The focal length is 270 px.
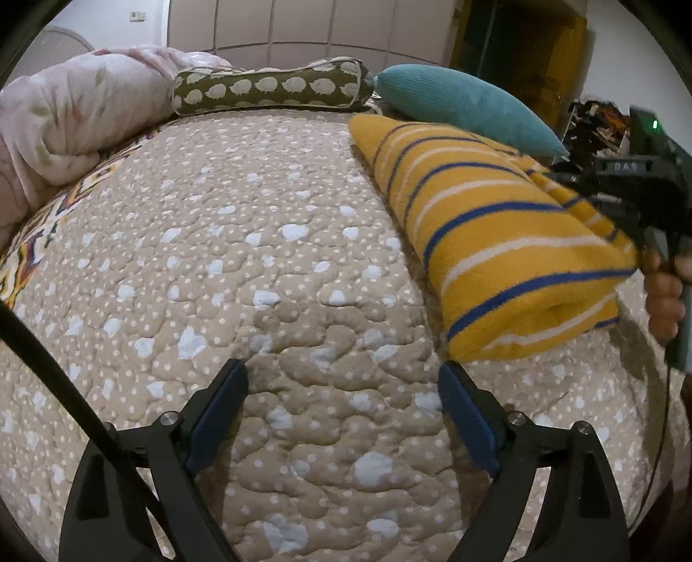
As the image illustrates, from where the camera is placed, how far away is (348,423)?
10.1 centimetres

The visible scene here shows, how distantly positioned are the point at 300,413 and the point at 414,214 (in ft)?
0.414

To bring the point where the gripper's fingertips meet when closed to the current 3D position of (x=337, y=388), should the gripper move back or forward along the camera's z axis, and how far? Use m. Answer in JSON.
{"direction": "back", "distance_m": 0.019}

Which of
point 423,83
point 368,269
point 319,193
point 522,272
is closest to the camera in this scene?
point 522,272

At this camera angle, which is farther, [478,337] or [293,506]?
[478,337]

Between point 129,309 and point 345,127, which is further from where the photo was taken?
point 345,127

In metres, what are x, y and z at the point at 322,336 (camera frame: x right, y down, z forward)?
(-0.010, 0.023, 0.127)

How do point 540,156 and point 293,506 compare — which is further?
point 540,156

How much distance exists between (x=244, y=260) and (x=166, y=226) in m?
0.084

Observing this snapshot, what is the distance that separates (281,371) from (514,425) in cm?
9.7

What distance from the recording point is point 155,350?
10.8 cm

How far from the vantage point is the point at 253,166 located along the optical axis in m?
0.244

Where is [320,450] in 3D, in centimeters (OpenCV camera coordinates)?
(-0.9, 6.4, 9.2)

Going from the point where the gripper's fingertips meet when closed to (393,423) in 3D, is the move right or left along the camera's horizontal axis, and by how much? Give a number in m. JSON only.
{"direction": "right", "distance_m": 0.021}

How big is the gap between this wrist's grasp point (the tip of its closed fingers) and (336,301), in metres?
0.031

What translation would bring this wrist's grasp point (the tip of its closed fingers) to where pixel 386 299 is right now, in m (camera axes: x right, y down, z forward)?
(0.024, -0.029, 0.016)

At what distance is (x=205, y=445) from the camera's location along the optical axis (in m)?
0.064

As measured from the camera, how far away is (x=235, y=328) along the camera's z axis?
12.5cm

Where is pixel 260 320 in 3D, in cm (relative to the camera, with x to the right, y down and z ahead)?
(-4.2, 1.6, 12.9)

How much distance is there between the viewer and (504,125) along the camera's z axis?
14.62 inches

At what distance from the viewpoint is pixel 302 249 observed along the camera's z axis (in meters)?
0.167

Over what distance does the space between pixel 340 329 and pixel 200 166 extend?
0.815ft

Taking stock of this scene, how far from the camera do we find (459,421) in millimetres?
84

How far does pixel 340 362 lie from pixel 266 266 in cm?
7.4

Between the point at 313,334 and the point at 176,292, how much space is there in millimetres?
85

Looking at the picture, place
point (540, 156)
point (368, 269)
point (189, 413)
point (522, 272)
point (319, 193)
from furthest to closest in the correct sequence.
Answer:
point (540, 156) > point (319, 193) > point (368, 269) > point (522, 272) > point (189, 413)

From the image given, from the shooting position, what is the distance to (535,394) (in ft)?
0.367
